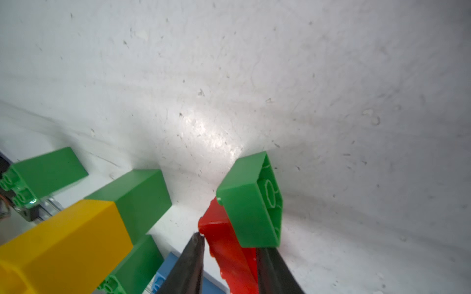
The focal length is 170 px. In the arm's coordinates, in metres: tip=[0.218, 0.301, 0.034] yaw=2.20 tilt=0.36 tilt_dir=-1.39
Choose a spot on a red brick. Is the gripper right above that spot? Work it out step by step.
Red brick: pixel (224, 254)
Spot straight below the gripper: (230, 241)
Offset right in the image ≈ 0.000 m
Offset up in the image ≈ 0.001 m
Image right, in the arm's axes = (cos(yaw), sin(yaw)) = (cos(2.20), sin(2.20)) = (-0.589, 0.808)
Image up, in the arm's axes = (-sin(yaw), cos(yaw)) = (-0.808, -0.589)
Move = offset right × image right + offset up × image up = 0.000 × (-0.589, 0.808) + 0.001 × (-0.808, -0.589) = (-0.001, -0.001) m
Target = tip + move = (0.218, 0.301) + (-0.001, -0.001) = (0.217, 0.300) m
Distance to move = √((-0.001)² + (-0.001)²) = 0.001 m
Lined up (within 0.02 m)? 0.001 < 0.02, so yes
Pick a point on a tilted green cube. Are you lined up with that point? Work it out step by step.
Tilted green cube: pixel (248, 203)
Spot straight below the gripper: (230, 241)
Offset right in the image ≈ 0.011 m
Offset up in the image ≈ 0.035 m
Image right, in the arm's axes = (cos(yaw), sin(yaw)) = (cos(2.20), sin(2.20)) = (-0.589, 0.808)
Image up, in the arm's axes = (-sin(yaw), cos(yaw)) = (-0.808, -0.589)
Move = offset right × image right + offset up × image up = 0.011 × (-0.589, 0.808) + 0.035 × (-0.808, -0.589) = (-0.035, -0.012) m
Target = tip + move = (0.218, 0.301) + (-0.035, -0.012) = (0.183, 0.289) m
Distance to move = √((-0.035)² + (-0.012)²) = 0.037 m
Lined up (within 0.02 m)? 0.037 ≥ 0.02, so no
